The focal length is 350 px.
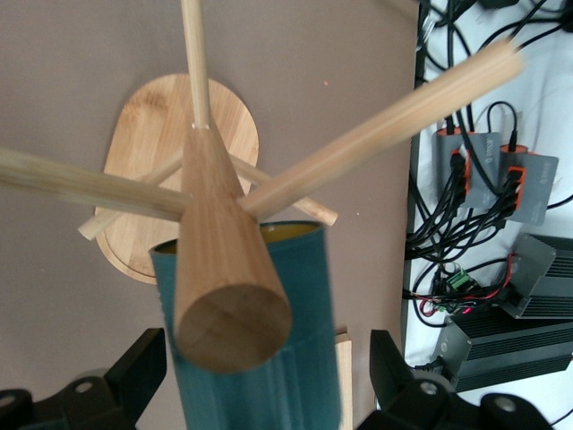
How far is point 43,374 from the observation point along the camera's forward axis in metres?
0.40

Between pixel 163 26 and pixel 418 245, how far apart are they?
35.6cm

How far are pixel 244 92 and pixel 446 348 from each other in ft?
1.65

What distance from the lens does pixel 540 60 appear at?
0.40 metres

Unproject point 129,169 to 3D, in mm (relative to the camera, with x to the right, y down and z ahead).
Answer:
(-147, -45, 317)

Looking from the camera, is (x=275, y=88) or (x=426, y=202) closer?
(x=275, y=88)

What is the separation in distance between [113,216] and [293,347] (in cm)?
16.0

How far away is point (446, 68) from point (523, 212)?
211 mm

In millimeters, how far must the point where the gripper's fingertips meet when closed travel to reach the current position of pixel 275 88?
250

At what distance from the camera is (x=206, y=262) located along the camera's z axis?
0.243 ft

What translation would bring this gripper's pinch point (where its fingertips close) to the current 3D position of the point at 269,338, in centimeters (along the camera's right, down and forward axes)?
(0.6, -3.7, -9.1)

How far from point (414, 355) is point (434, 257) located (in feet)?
0.65

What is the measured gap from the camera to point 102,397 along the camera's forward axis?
0.10 meters

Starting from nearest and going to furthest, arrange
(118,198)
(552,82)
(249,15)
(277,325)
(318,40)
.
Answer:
(277,325) < (118,198) < (249,15) < (318,40) < (552,82)

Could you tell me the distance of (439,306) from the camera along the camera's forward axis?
0.51 metres

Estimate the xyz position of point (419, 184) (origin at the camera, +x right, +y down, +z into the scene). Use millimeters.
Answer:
(161, -43, 429)

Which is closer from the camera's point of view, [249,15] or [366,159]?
[366,159]

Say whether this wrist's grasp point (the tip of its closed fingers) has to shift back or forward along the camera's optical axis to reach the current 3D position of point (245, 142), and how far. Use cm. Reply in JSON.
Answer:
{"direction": "forward", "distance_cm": 16.9}

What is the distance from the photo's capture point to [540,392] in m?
0.76

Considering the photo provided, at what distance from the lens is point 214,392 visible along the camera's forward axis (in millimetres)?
94

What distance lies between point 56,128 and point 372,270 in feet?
1.25

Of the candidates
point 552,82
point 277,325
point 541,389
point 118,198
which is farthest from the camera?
point 541,389

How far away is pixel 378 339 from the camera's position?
13.9cm

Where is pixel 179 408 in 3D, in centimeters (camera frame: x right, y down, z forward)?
(-15.1, 26.1, 47.5)

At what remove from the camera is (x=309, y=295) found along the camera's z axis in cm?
10.1

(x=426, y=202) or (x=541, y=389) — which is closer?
(x=426, y=202)

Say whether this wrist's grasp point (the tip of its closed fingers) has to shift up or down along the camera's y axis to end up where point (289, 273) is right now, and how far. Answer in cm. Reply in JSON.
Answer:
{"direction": "up", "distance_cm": 4.7}
